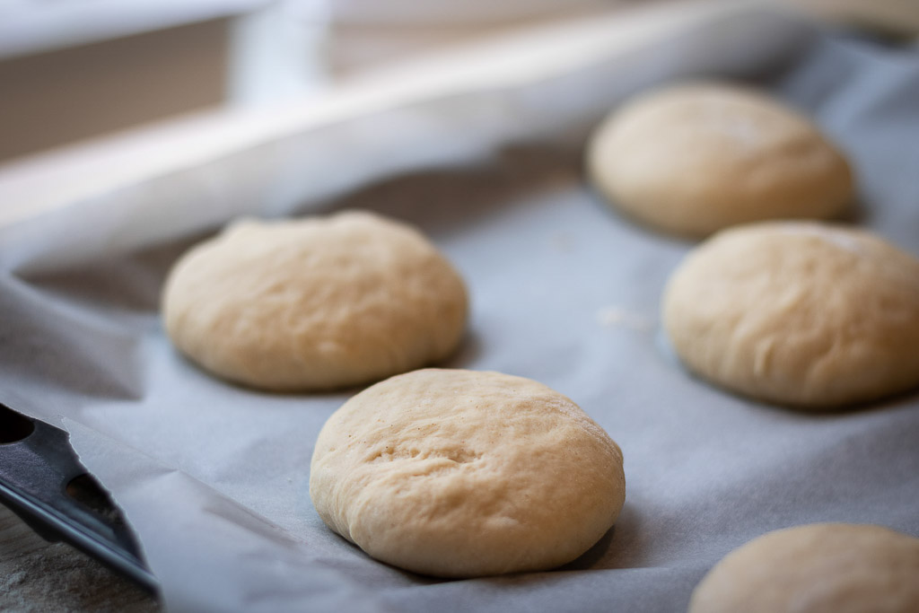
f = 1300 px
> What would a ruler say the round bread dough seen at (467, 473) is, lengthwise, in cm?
9
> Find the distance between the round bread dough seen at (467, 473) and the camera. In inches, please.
14
